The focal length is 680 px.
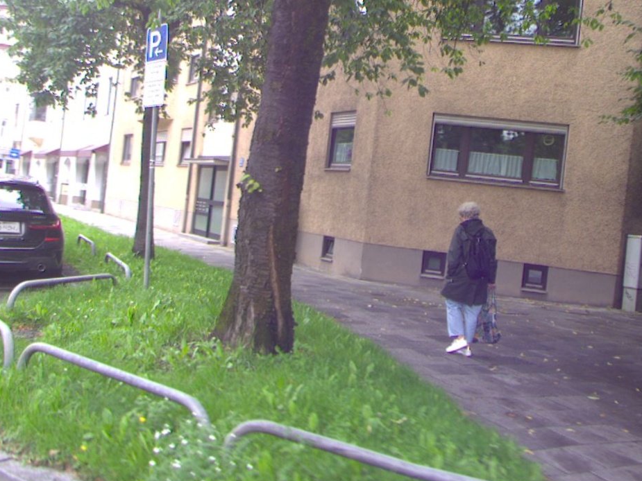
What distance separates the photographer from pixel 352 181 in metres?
14.7

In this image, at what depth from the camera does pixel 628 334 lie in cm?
1003

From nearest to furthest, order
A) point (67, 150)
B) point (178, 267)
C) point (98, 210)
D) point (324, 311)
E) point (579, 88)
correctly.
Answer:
point (324, 311) → point (178, 267) → point (579, 88) → point (98, 210) → point (67, 150)

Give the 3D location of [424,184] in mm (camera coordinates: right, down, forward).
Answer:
(2120, -1114, 13890)

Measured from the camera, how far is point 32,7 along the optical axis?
1122 cm

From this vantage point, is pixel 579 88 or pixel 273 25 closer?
pixel 273 25

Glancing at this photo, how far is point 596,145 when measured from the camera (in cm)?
1302

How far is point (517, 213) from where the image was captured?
13428 mm

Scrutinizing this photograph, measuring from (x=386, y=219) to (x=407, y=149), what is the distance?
4.77 feet

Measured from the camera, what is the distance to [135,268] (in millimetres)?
9970

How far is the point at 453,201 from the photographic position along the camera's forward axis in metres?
13.7

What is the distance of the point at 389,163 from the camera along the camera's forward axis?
14.1 m

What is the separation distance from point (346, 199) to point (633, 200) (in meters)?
5.80

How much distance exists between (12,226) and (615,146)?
10.6m

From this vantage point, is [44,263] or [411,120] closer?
[44,263]

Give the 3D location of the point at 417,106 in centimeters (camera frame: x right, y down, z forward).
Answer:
(198, -266, 1390)

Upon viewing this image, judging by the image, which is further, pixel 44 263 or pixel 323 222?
pixel 323 222

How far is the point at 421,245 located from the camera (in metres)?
14.0

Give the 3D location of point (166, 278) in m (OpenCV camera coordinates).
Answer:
(-2.20, 0.51, 9.89)

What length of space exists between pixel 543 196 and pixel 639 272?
2251 millimetres

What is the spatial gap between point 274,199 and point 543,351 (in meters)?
4.44

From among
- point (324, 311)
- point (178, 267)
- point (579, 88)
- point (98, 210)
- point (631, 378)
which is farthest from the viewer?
point (98, 210)

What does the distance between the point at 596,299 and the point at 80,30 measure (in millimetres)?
10296
